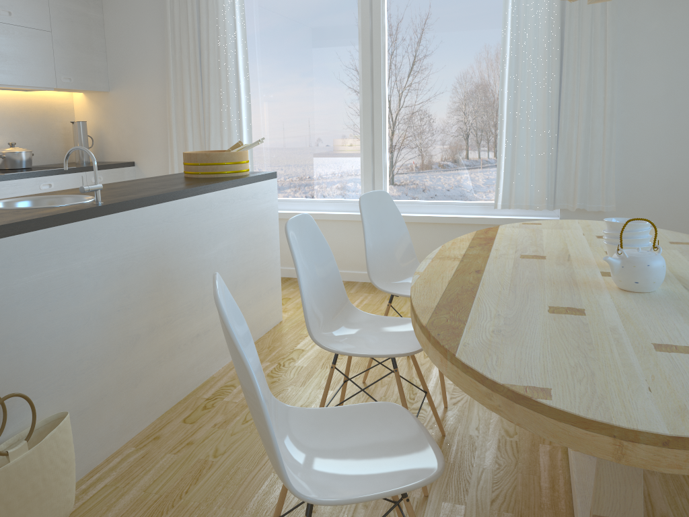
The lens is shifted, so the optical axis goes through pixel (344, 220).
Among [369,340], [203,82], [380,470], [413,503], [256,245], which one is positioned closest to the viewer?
[380,470]

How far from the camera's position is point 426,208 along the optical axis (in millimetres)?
4516

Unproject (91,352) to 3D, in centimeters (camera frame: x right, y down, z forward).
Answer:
(-91, 48, 216)

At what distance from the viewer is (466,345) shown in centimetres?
134

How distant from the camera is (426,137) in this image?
14.7ft

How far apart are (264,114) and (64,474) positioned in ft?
11.2

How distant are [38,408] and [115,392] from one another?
0.38 m

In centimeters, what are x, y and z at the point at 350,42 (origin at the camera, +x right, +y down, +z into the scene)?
(4, -136, 453)

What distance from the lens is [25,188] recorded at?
407cm

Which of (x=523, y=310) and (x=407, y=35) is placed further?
(x=407, y=35)

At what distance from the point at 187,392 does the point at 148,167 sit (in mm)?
2849

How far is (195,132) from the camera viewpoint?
4853 mm

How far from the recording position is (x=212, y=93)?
4726 millimetres

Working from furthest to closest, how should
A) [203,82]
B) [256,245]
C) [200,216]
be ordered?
1. [203,82]
2. [256,245]
3. [200,216]

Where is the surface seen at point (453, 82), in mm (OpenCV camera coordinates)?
(792, -1009, 4341)

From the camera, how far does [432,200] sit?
4526 millimetres

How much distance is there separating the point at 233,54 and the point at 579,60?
101 inches

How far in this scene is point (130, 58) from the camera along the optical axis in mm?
5020

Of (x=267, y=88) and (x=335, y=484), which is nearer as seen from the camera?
(x=335, y=484)

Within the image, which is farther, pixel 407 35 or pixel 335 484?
pixel 407 35

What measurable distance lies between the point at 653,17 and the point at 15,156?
451cm

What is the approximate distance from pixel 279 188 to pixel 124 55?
1751 millimetres

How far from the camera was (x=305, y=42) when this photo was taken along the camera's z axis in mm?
4634
